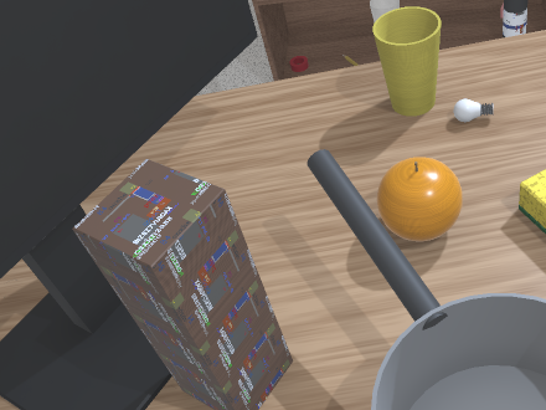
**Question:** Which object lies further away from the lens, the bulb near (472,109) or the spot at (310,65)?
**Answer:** Probably the spot at (310,65).

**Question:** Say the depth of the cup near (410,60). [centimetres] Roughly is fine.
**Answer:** Roughly 68cm.

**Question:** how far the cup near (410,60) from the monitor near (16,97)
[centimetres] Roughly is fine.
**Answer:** I get 38cm.

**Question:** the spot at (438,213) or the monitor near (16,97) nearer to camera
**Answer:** The monitor near (16,97) is closer to the camera.

